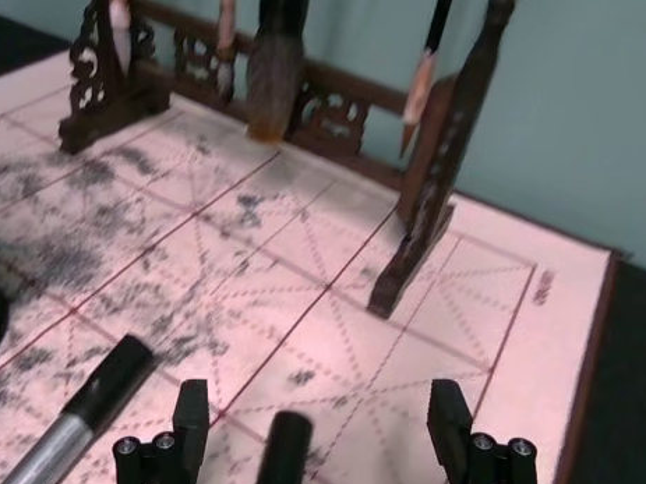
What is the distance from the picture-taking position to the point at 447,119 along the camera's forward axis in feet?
0.919

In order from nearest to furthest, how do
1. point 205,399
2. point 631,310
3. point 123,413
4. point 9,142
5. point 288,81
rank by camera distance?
point 205,399, point 123,413, point 288,81, point 631,310, point 9,142

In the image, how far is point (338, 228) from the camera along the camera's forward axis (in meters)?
0.370

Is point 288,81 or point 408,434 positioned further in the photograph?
point 288,81

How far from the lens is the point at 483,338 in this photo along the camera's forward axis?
0.313 meters

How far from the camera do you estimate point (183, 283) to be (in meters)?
0.312

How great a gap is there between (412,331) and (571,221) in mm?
174

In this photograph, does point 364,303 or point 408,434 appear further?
point 364,303

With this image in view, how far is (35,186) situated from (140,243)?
9.5cm

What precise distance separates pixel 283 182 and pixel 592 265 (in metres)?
0.217

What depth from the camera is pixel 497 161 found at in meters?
0.408

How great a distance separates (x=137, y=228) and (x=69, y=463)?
0.512 feet

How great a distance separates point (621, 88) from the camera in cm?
34.7

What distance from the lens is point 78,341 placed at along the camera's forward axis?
0.274 m

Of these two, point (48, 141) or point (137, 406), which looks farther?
point (48, 141)

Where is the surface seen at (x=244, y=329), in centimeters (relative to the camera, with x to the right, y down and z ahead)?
(-4.2, 4.7, 29.5)

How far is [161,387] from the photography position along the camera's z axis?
10.33 inches

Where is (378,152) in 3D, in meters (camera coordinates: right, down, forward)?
(0.043, -0.070, 0.433)

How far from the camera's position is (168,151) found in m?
0.409

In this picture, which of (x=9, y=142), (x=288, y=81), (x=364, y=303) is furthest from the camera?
(x=9, y=142)

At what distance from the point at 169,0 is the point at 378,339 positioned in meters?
0.352

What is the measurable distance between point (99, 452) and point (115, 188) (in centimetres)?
19.0

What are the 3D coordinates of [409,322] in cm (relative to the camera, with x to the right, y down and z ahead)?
(4.8, 4.6, 31.5)
